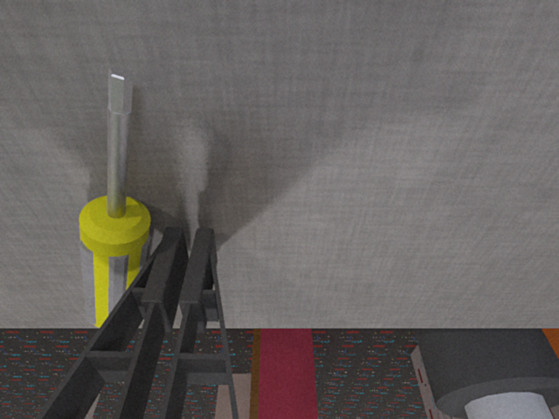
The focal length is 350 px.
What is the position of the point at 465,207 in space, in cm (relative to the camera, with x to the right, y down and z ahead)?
(7.1, -0.1, 13.3)

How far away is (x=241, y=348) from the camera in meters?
2.32

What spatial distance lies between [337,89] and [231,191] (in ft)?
0.17

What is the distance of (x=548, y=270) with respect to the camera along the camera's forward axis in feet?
0.54

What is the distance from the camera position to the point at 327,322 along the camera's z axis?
200mm

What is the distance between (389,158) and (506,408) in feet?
0.70

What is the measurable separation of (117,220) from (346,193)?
80mm

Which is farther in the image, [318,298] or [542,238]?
[318,298]

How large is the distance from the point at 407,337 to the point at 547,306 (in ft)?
7.41

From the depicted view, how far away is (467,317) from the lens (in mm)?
196

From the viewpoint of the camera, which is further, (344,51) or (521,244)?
(521,244)

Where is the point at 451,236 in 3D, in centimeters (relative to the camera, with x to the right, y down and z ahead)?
(7.2, 1.2, 14.5)

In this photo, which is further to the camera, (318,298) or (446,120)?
(318,298)

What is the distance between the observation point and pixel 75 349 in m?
2.31

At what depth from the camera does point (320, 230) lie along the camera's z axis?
0.466 feet

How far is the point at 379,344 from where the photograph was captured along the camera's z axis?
2.28 m

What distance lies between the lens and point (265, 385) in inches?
69.30
